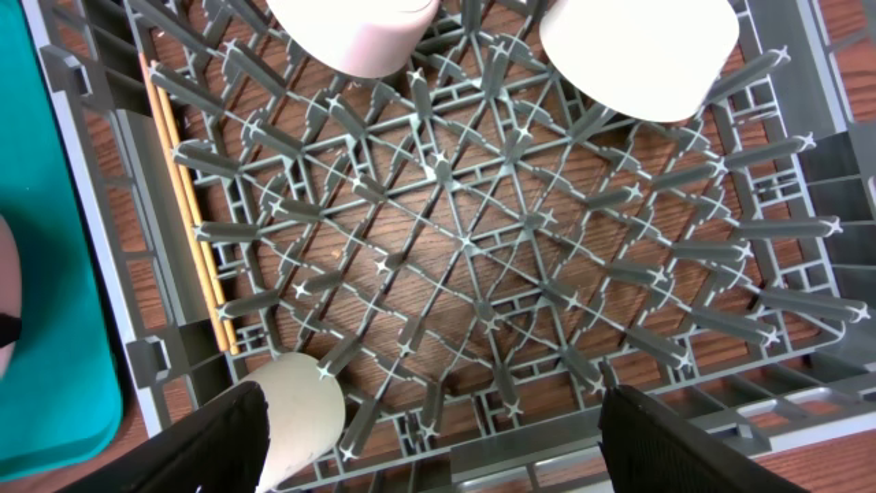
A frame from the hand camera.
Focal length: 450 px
Measured at the fingertips, my distance to the grey dish rack at (783, 95) is 14.7 inches.
The wooden chopstick at (208, 280) is positioned to the gripper's left.
Looking down the gripper's axis, the fingertips are behind the wooden chopstick at (208, 280) by 8.9 inches.
